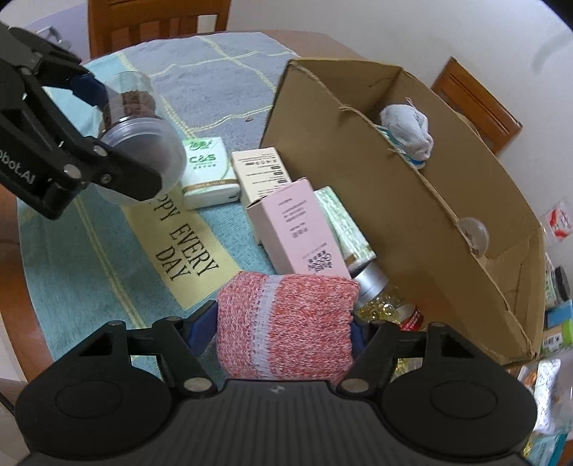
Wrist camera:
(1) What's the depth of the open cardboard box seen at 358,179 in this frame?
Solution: 17.2 cm
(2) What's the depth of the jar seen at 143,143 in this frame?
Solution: 11.1 cm
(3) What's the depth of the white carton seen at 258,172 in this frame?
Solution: 20.9 cm
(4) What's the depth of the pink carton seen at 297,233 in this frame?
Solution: 16.6 cm
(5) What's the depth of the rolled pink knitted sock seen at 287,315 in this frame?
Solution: 11.6 cm
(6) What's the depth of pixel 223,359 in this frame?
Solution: 11.9 cm
